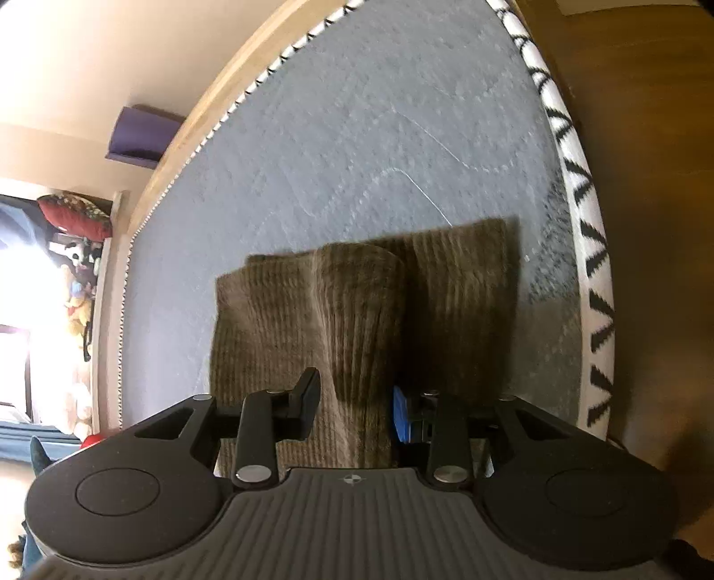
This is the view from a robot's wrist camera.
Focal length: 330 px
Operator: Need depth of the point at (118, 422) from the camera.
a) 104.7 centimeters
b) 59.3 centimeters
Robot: a
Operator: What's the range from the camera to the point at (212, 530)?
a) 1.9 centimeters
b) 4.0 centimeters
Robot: b
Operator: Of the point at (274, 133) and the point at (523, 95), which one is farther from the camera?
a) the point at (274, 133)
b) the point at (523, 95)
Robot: a
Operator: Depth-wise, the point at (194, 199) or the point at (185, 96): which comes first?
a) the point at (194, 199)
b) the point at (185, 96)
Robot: a
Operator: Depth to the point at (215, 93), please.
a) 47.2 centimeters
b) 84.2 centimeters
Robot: a
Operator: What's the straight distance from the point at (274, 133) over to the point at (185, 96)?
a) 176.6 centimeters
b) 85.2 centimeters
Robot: b
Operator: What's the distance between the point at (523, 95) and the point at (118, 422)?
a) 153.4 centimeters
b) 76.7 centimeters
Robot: a
